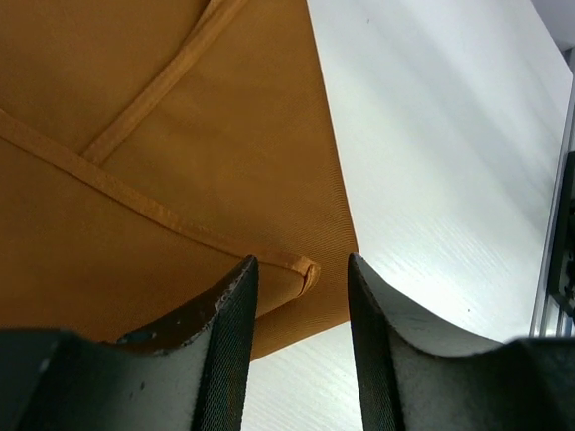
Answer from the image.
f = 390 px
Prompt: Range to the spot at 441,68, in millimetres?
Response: About 331mm.

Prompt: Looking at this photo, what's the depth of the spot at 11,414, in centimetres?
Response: About 3.2cm.

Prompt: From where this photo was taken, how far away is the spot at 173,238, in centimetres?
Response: About 17.4cm.

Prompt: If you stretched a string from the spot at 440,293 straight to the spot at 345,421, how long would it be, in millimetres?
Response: About 119mm.

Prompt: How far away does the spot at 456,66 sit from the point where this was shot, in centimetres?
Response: About 34.6cm.

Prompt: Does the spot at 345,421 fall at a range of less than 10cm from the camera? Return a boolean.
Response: False

